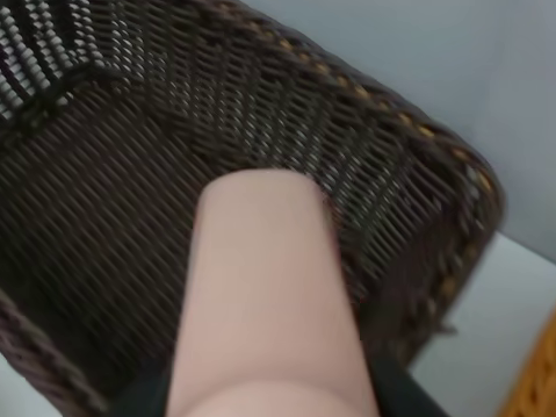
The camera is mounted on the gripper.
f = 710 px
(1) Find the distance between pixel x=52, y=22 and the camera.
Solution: Somewhere near 46.4 cm.
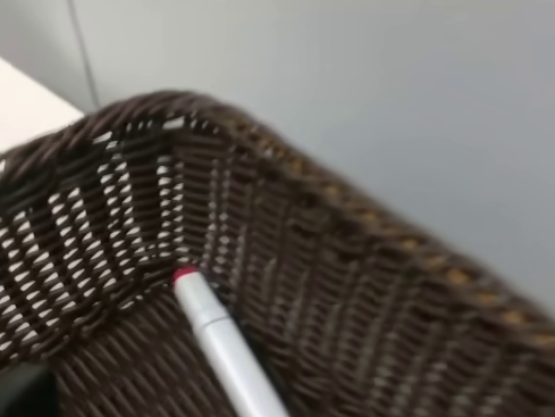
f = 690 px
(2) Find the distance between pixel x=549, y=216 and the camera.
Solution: Somewhere near 34.1 cm.
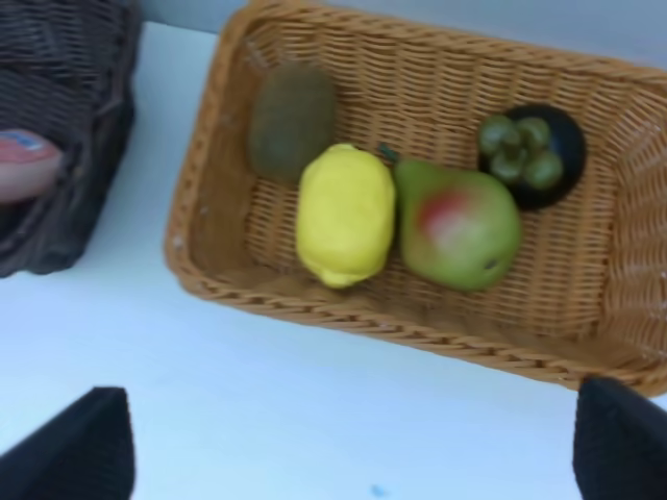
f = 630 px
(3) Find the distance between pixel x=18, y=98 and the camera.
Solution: Somewhere near 44.8 cm.
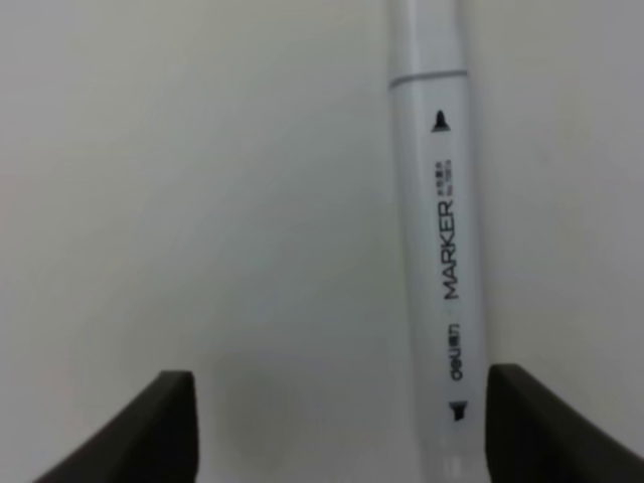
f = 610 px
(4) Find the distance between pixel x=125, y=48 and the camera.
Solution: Somewhere near 13.6 cm.
